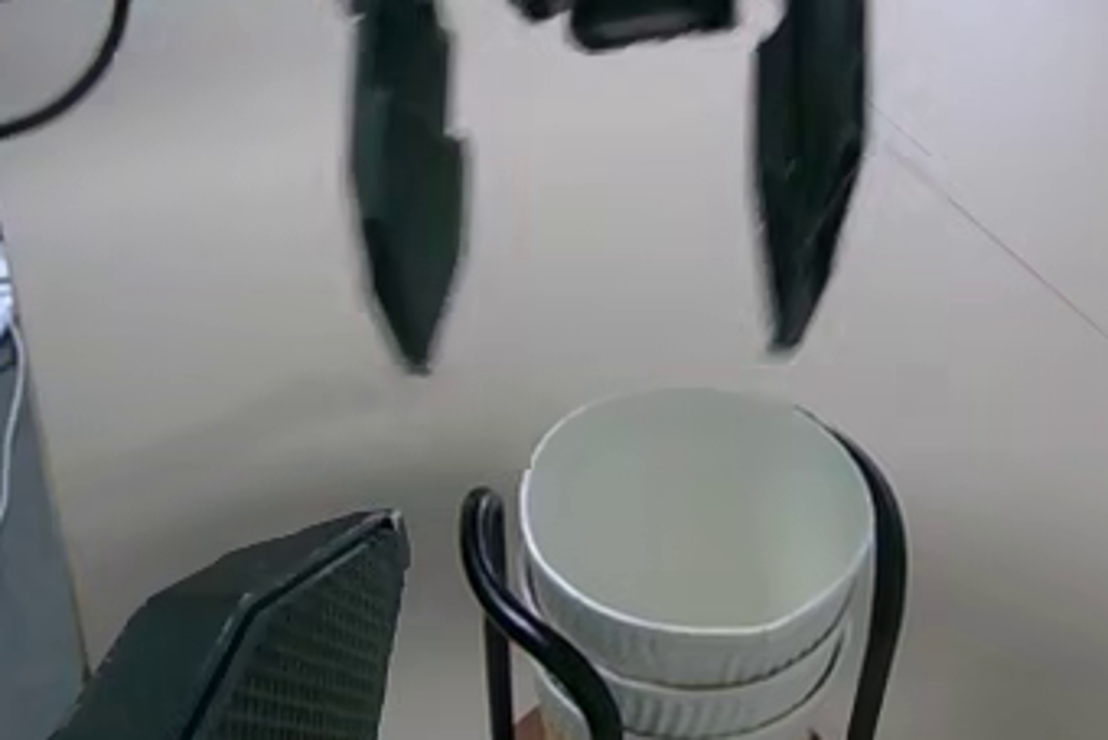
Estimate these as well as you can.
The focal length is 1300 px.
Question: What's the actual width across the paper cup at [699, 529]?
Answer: roughly 6.8 centimeters

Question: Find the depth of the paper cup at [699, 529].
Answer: It's 28.0 centimeters away.

